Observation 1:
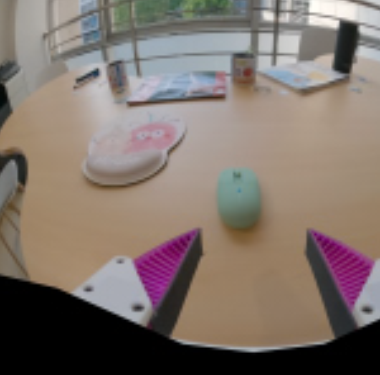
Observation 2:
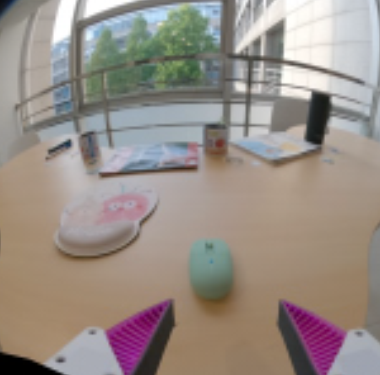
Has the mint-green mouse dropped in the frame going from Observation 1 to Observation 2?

yes

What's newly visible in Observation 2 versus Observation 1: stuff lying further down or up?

up

